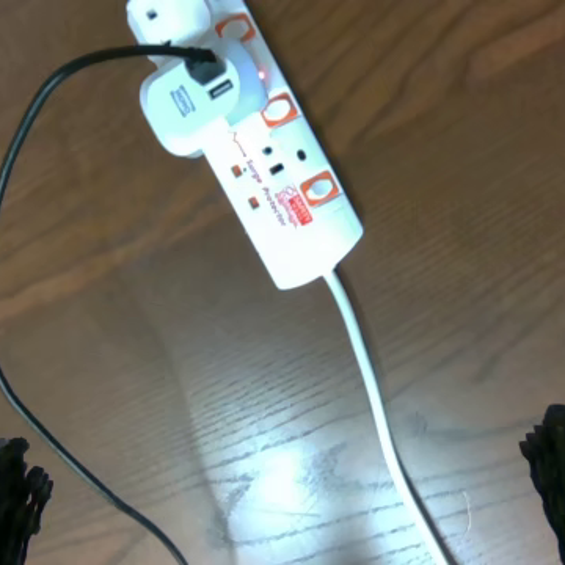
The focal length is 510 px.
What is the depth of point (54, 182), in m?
0.357
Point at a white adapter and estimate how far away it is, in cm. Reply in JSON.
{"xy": [222, 110], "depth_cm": 28.3}
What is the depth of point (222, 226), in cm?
34.9
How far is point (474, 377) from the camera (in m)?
0.347
